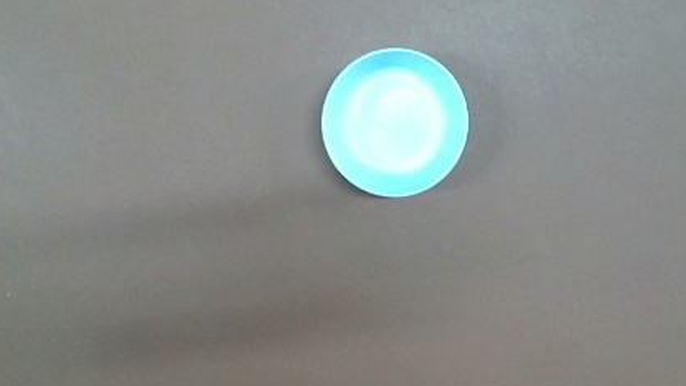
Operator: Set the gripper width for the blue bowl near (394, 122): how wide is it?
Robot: 12.4 centimeters
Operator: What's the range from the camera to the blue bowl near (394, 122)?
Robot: 56.3 centimeters
